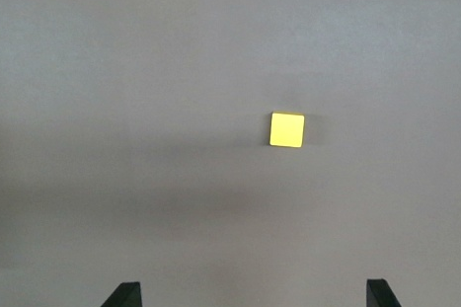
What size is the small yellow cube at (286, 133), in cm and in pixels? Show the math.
True size ≈ 5.1 cm
Edges: (286, 146), (288, 113)
Size in the image = √((288 − 286)² + (146 − 113)²) = 33 px
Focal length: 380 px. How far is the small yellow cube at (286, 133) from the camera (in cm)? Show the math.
Distance from the camera = focal length × true size / size in the image = 380 × 5.1 / 33 = 58.7 cm
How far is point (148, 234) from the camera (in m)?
0.675
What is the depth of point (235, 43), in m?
0.613
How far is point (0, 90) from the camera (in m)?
0.634
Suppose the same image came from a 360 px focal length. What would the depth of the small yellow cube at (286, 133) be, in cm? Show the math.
Distance from the camera = focal length × true size / size in the image = 360 × 5.1 / 33 = 55.6 cm
